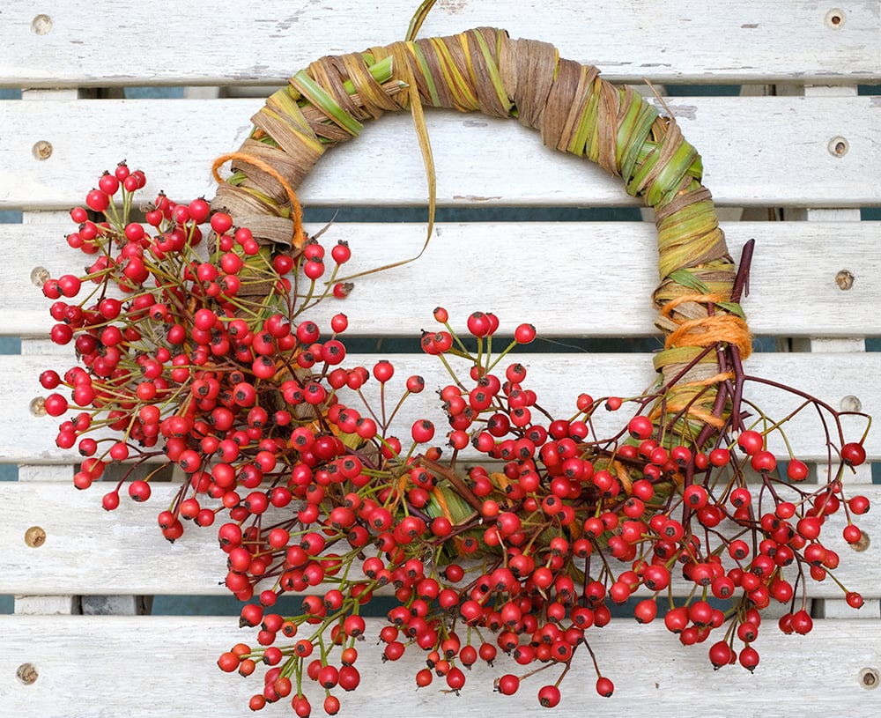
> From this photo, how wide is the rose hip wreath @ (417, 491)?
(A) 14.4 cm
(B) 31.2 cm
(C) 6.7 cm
B
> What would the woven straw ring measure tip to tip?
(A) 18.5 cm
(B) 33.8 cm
A
